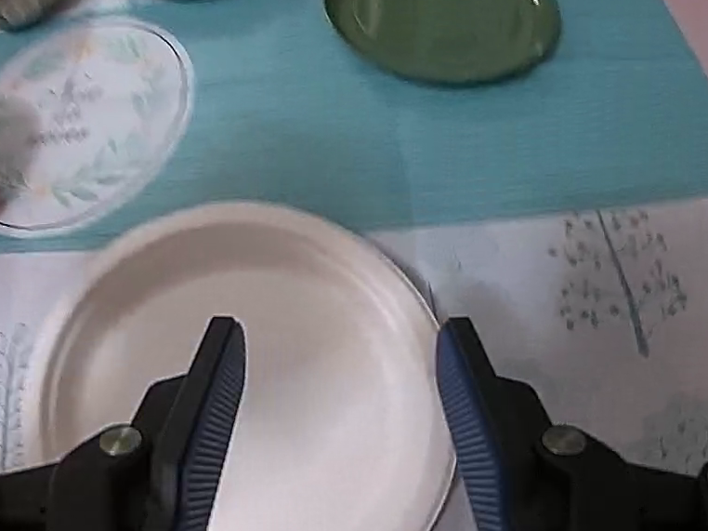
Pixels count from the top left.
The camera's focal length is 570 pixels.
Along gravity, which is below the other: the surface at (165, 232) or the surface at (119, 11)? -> The surface at (119, 11)
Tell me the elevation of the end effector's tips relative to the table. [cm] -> 16.1 cm
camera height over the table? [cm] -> 29.0 cm
